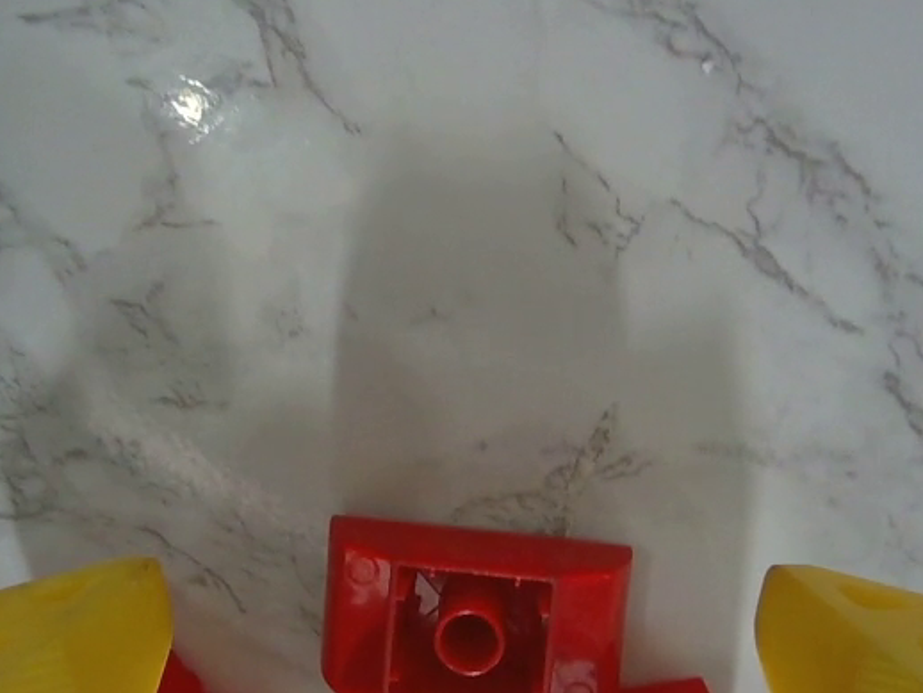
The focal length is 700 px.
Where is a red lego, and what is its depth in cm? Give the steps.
Pixel: (489, 629)
Edge pixels: (326, 613), (621, 643)
Size in pixels = √((621 − 326)² + (643 − 613)²) = 297 px
Real size ≈ 5.8 cm
Depth = focal length × real size / size in pixels = 700 × 5.8 / 297 = 13.7 cm
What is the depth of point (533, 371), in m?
0.15
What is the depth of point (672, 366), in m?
0.15
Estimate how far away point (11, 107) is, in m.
0.15
